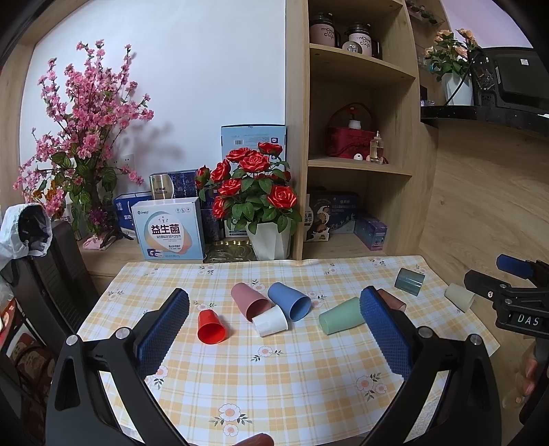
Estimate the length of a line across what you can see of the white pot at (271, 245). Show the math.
Real size ≈ 13.2 cm
Edges: (251, 242), (289, 240)
Size in the image = √((289 - 251)² + (242 - 240)²) = 38 px
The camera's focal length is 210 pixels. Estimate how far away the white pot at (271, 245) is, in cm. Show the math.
Distance from the camera = focal length × real size / size in the image = 210 × 13.2 / 38 = 72.9 cm
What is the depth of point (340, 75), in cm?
67.0
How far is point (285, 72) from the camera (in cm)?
76.5
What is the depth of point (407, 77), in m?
0.504
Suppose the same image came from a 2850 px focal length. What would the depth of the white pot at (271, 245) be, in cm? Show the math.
Distance from the camera = focal length × real size / size in the image = 2850 × 13.2 / 38 = 990.0 cm
